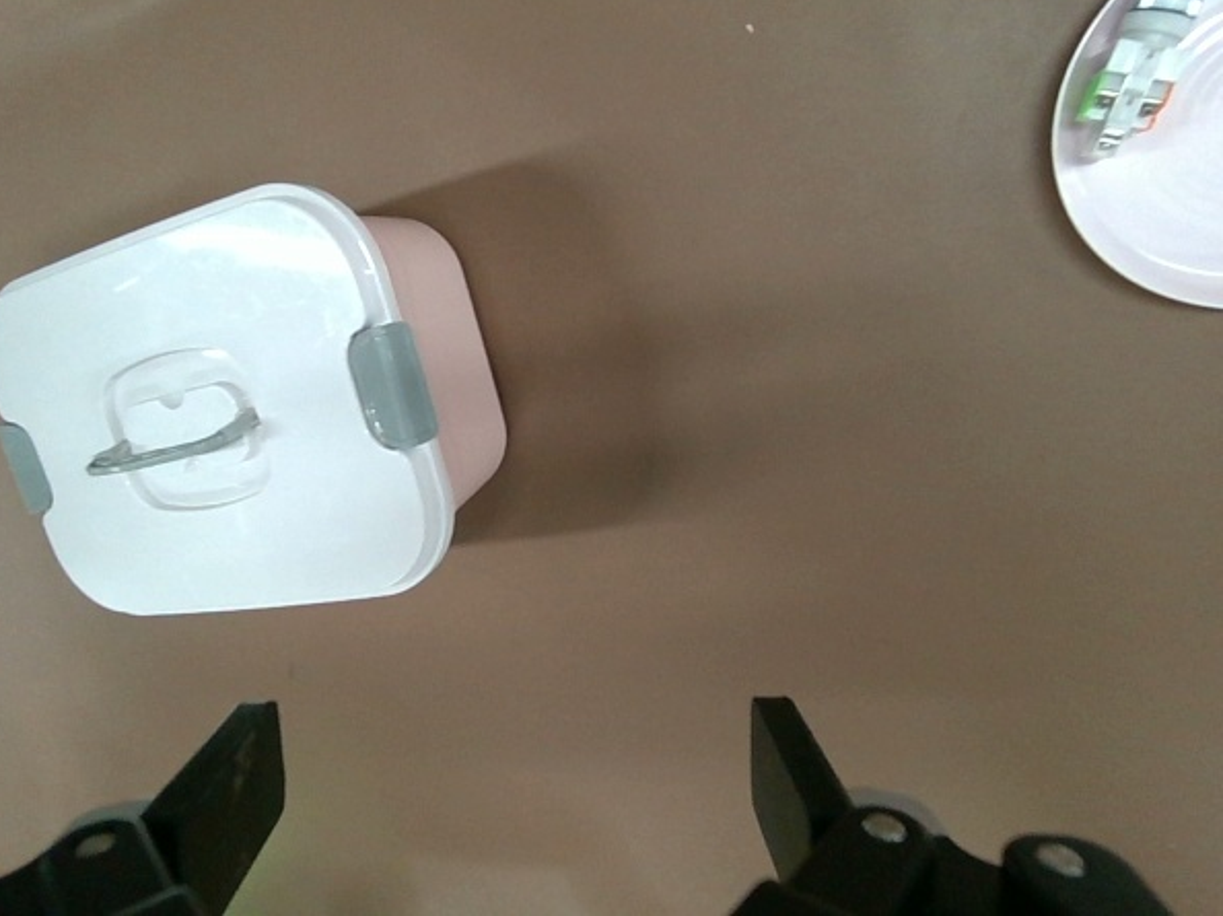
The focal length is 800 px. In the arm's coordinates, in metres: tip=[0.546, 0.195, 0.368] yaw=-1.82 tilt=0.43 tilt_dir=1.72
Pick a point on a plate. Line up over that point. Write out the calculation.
Plate: pixel (1147, 206)
Going straight down, the gripper lands at: (779, 367)
Gap right in the image ≈ 0.178 m
Gap up in the image ≈ 0.097 m
Image right, in the arm's axes = (cos(yaw), sin(yaw)) = (cos(-1.82), sin(-1.82)) = (-0.247, -0.969)
Image up, in the arm's axes = (-sin(yaw), cos(yaw)) = (0.969, -0.247)
Move = gap right · image right + gap up · image up = 0.178 · (-0.247, -0.969) + 0.097 · (0.969, -0.247) = (0.050, -0.196) m
New position = tip + move = (0.546, 0.195) + (0.050, -0.196) = (0.596, -0.001) m
Distance to move = √(0.050² + (-0.196)²) = 0.202 m
Already lined up (within 0.02 m)? 0.202 ≥ 0.02, so no
